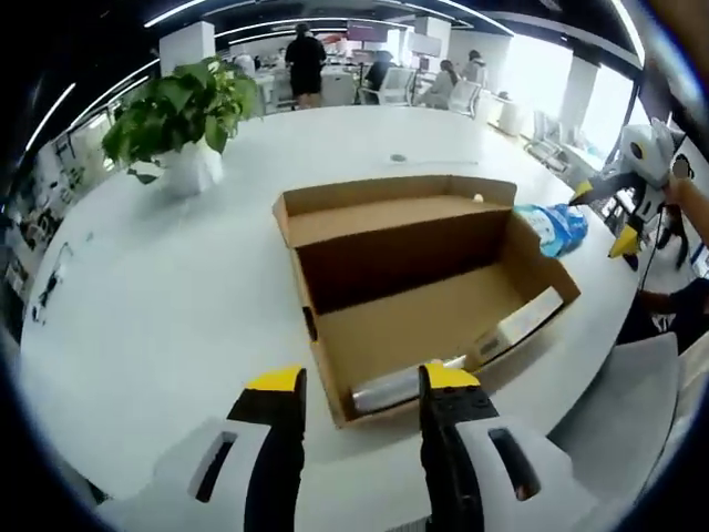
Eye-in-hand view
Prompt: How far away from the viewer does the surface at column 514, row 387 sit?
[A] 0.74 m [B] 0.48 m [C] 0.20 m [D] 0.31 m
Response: C

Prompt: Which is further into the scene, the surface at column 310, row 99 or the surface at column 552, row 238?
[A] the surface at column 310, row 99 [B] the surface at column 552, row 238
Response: A

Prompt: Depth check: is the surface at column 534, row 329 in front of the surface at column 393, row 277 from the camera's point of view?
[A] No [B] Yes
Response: B

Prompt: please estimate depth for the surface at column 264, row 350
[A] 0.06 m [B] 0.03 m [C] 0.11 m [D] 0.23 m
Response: D

